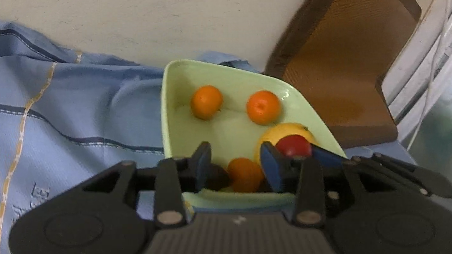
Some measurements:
If an outpainting tool extended the scene outward past the large yellow fruit at x=274, y=134, away from the orange at x=206, y=102, which border would grow, right or left? Format: JSON
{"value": "right"}
Taking error as where the robot ended minus where it should be, in image x increasing rightward: if it should be at the large yellow fruit at x=274, y=134 but ended at the orange at x=206, y=102, is the error negative or positive? Format: JSON
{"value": "negative"}
